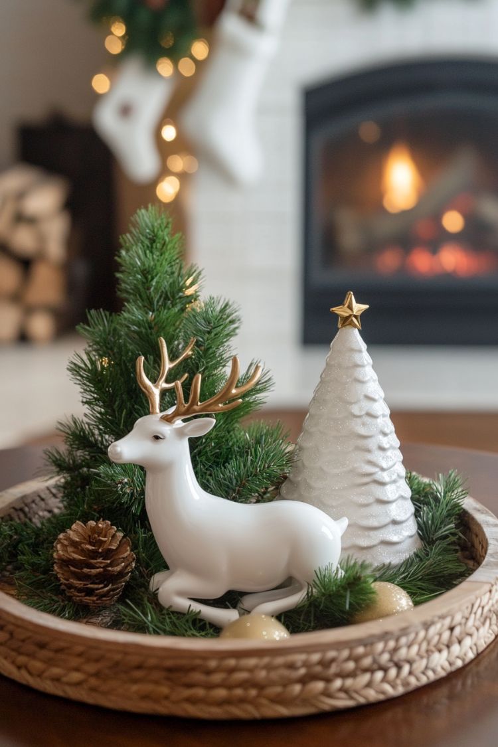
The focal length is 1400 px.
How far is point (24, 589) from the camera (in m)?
1.130
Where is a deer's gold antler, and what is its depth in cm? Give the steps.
Location: (214, 401)
Opposite edges: (161, 416), (260, 374)
Apparent size = sqrt((260 - 161)**2 + (416 - 374)**2) = 108 px
Actual size ~ 8.4 cm
Distance = focal length * actual size / apparent size = 1400 * 8.4 / 108 = 108.9 cm
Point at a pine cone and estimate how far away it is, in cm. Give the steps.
Location: (92, 562)
Opposite edges: (88, 521), (99, 607)
Apparent size = sqrt((99 - 88)**2 + (607 - 521)**2) = 87 px
Actual size ~ 6.8 cm
Distance = focal length * actual size / apparent size = 1400 * 6.8 / 87 = 109.4 cm
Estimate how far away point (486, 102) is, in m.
3.465
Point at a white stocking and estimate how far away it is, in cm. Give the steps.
Location: (134, 118)
Opposite edges: (133, 180), (136, 57)
Apparent size = sqrt((136 - 133)**2 + (180 - 57)**2) = 123 px
Actual size ~ 30.2 cm
Distance = focal length * actual size / apparent size = 1400 * 30.2 / 123 = 343.7 cm
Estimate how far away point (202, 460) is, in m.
1.209
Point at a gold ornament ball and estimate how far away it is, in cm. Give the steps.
Location: (256, 628)
Opposite edges: (224, 627), (288, 631)
Apparent size = sqrt((288 - 224)**2 + (631 - 627)**2) = 64 px
Actual size ~ 4.7 cm
Distance = focal length * actual size / apparent size = 1400 * 4.7 / 64 = 102.8 cm
